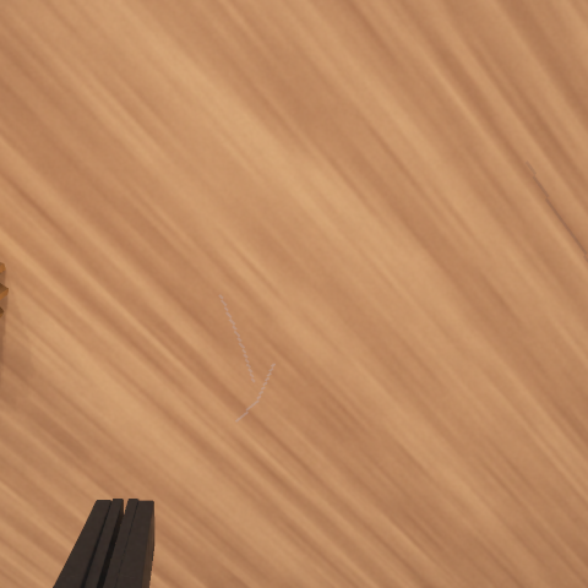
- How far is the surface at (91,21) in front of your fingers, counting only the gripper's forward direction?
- 5.3 cm
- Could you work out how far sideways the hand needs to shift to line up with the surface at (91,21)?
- Left by 1.2 cm
